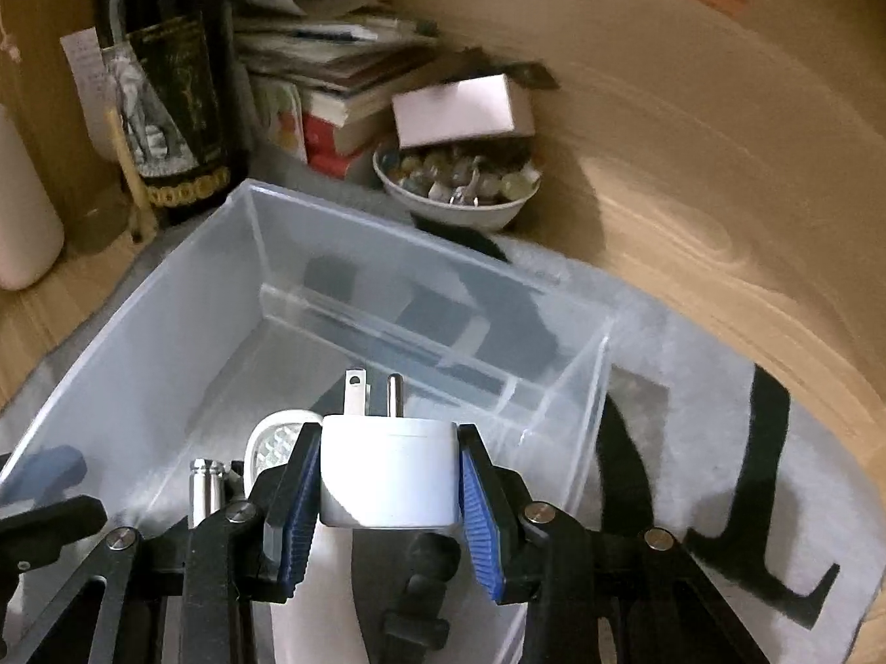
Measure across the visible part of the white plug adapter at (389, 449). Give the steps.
Real size ≈ 3.5 cm
Edge pixels: (320, 448), (458, 450)
Apparent size = √((458 - 320)² + (450 - 448)²) = 138 px
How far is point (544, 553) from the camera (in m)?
0.067
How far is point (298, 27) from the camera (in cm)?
18.2
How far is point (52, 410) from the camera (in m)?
0.101
